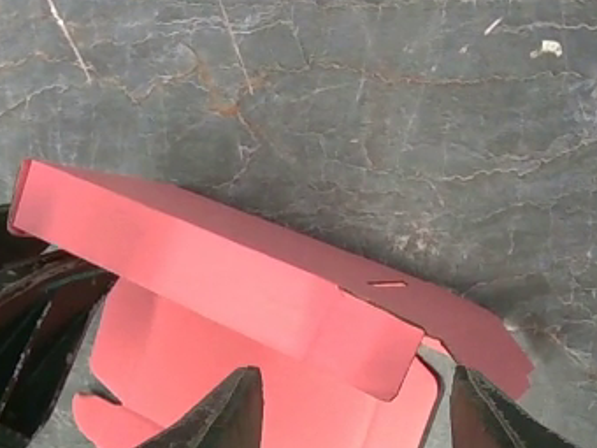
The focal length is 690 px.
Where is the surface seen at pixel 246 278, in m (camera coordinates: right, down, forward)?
(-0.014, 0.016, 0.194)

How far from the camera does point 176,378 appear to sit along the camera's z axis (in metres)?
0.309

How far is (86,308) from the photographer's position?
261 mm

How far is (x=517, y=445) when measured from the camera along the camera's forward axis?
0.310 ft

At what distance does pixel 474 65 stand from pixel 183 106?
130mm

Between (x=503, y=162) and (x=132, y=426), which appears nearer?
(x=503, y=162)

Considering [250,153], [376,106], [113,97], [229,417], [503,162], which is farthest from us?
[113,97]

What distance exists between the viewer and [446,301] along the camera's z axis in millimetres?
233

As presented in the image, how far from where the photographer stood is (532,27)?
24.8 centimetres

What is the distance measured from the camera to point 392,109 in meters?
0.271

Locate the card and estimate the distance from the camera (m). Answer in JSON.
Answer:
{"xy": [227, 273], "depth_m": 0.198}

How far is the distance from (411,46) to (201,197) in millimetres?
105

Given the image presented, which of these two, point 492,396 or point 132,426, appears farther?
point 132,426

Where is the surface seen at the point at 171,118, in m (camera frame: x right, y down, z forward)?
(-0.056, -0.046, 0.318)

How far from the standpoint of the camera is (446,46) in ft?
0.860

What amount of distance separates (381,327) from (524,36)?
0.442 feet

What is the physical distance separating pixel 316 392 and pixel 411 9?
0.154 m

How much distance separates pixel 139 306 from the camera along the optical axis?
320 mm
